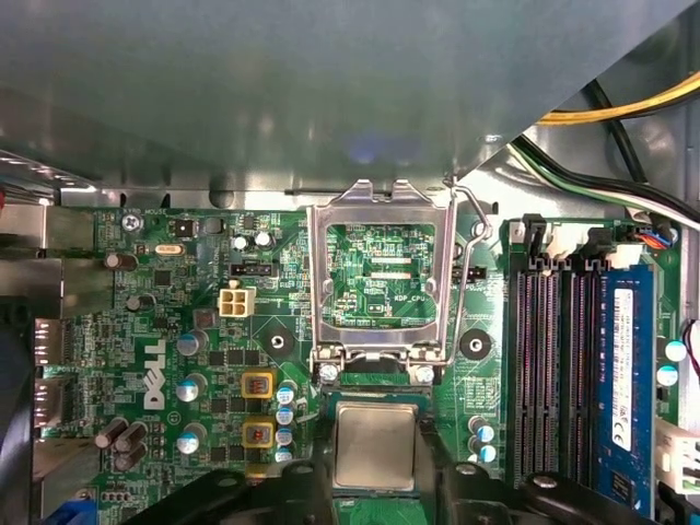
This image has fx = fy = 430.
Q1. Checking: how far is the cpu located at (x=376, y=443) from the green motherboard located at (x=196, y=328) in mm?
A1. It comes to 79mm.

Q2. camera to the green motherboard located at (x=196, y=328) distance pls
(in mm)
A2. Approximately 163mm.

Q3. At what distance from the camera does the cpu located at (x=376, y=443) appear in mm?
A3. 155mm.

